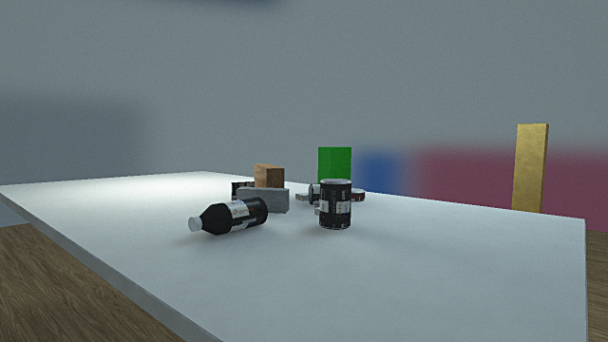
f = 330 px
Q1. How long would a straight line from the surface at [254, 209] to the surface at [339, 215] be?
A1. 7.6 in

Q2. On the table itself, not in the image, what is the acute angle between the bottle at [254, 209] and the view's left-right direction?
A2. 50 degrees

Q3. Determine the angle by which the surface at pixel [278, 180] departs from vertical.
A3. 0 degrees

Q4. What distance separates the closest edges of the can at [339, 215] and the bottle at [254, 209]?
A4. 4.8 in

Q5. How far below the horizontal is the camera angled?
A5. 5 degrees

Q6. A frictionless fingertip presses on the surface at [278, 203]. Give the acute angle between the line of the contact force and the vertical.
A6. 90 degrees

